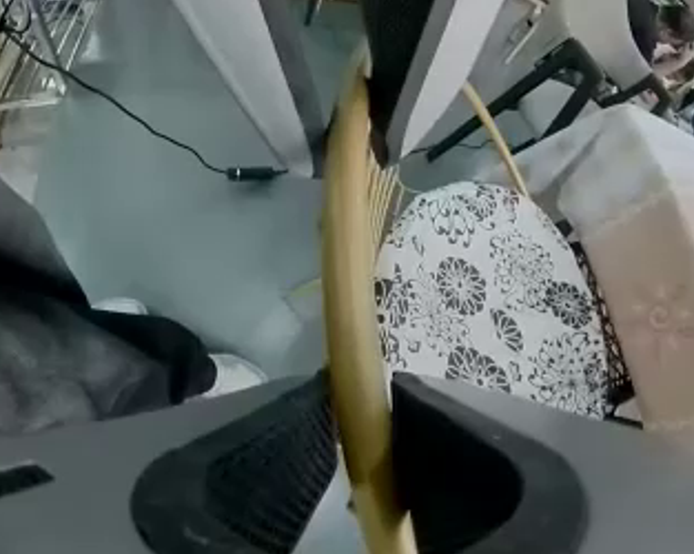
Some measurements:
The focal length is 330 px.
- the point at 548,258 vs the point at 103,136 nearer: the point at 548,258
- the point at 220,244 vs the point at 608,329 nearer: the point at 608,329
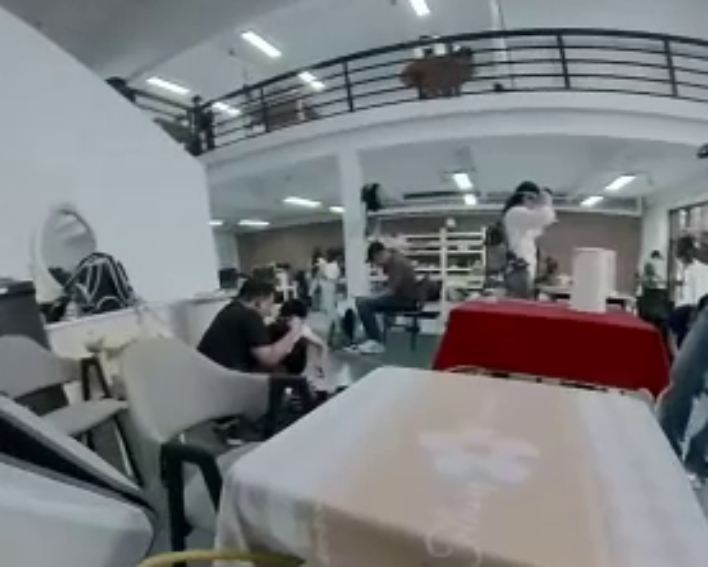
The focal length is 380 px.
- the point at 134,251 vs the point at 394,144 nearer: the point at 134,251
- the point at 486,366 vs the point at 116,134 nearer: the point at 486,366
